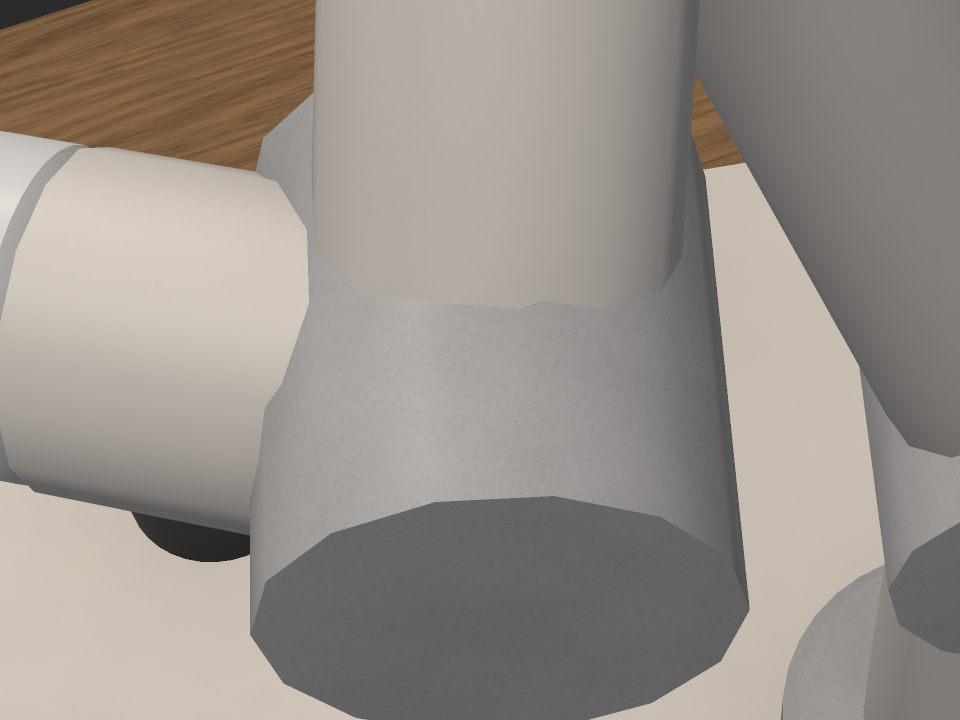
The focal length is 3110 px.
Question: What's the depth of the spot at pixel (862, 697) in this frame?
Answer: 78.5 centimeters

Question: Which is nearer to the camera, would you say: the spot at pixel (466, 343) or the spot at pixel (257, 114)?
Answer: The spot at pixel (466, 343)

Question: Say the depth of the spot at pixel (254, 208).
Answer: 47.3 centimeters

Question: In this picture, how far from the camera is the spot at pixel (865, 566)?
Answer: 84.5 centimeters

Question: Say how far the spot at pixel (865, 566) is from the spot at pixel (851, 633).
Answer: 5.3 centimeters

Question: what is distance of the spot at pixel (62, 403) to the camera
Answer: 47.1 centimeters

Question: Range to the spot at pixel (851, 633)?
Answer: 79.5 centimeters

